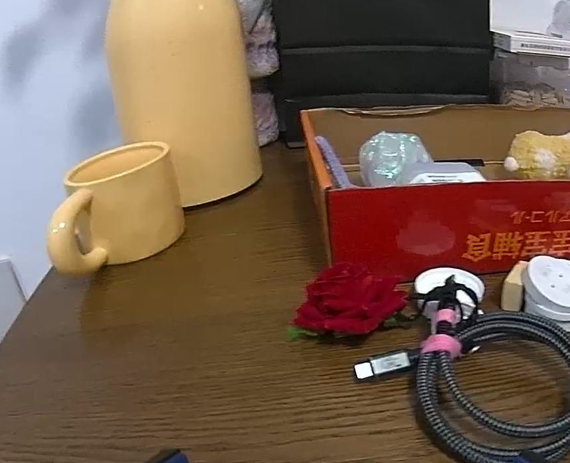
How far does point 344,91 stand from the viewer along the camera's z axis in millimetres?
597

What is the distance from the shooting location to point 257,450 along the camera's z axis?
0.696ft

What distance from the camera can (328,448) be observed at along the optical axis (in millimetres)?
207

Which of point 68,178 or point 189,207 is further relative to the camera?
point 189,207

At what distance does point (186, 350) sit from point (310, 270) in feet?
0.35

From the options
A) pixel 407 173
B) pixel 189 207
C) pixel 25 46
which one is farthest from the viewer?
pixel 25 46

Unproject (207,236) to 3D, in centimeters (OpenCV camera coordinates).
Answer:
(-6.7, 0.3, 42.3)

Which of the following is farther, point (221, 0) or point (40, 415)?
point (221, 0)

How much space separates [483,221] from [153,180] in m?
0.25

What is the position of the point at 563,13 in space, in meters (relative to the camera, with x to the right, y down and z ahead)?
(0.389, -0.351, 0.601)

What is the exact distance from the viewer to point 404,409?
0.22 meters

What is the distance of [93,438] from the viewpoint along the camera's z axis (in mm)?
231

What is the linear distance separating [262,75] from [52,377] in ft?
1.43

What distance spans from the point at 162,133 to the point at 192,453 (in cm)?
31.4

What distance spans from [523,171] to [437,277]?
21.5 centimetres

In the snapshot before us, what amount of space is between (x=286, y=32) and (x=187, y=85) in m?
0.19

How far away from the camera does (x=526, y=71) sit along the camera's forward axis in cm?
55.3

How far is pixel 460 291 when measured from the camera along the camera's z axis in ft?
0.90

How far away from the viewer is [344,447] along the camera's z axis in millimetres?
206

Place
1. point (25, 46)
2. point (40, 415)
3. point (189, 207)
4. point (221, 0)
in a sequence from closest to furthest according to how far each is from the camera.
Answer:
point (40, 415)
point (221, 0)
point (189, 207)
point (25, 46)

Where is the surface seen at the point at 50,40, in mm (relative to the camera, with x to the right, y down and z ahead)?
(-370, -317, 675)

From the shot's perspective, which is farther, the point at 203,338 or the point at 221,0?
the point at 221,0

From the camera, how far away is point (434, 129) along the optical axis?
0.50m
